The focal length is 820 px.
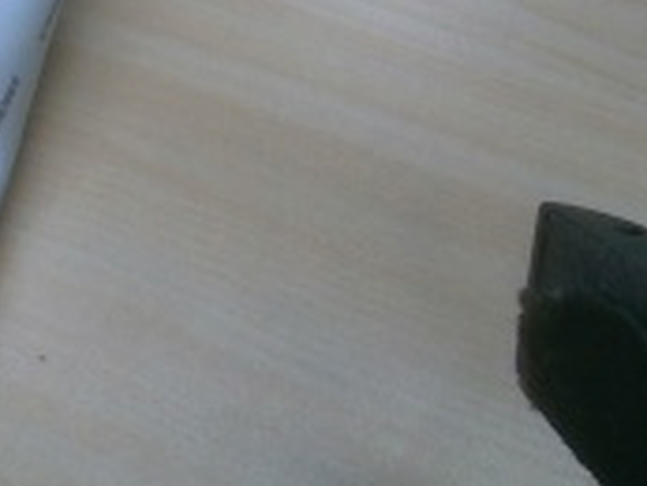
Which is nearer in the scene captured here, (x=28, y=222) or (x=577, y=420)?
(x=577, y=420)

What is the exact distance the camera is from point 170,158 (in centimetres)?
16.6

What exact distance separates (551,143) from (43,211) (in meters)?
0.107

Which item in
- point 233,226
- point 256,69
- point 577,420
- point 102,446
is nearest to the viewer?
point 577,420

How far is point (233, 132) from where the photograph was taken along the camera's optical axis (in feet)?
0.564

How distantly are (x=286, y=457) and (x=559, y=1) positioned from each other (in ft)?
0.427

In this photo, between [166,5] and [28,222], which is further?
[166,5]

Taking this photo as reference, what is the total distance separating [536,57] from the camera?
0.636ft

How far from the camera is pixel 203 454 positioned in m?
0.137

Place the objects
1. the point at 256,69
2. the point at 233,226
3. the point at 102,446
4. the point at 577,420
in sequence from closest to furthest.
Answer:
the point at 577,420 → the point at 102,446 → the point at 233,226 → the point at 256,69

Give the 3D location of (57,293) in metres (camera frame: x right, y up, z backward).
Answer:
(-0.050, -0.010, -0.147)

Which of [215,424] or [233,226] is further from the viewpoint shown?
[233,226]

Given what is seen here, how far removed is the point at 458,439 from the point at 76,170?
8.9 cm

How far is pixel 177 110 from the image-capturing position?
173mm

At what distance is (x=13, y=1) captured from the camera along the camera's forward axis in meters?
0.147

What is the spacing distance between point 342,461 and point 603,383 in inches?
2.49

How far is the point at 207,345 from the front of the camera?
0.147m

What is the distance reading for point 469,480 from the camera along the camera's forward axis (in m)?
0.142

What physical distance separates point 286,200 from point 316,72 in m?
0.035

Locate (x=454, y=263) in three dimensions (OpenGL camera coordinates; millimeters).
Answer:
(24, -4, -163)

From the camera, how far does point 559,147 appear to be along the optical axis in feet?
0.595

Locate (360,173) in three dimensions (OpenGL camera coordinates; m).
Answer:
(0.007, 0.014, -0.171)
